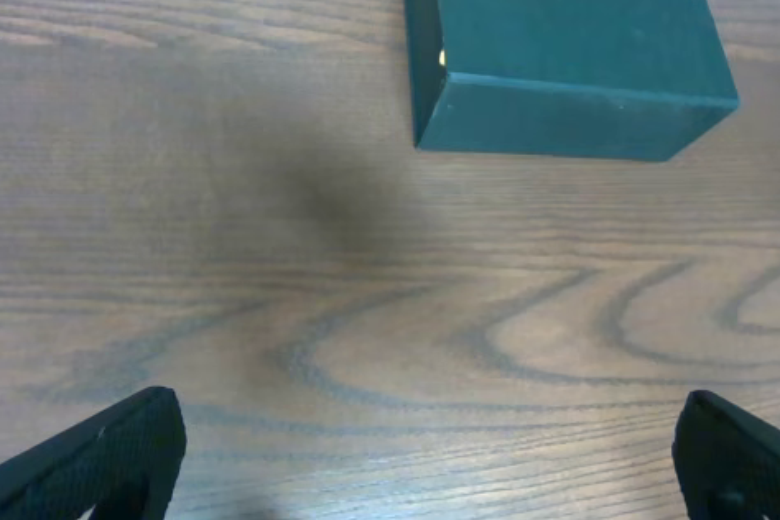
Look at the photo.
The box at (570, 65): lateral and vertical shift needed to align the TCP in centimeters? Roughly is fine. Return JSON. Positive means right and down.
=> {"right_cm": 9, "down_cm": -2}
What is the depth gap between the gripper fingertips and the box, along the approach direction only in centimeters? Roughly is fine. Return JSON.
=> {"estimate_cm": 26}
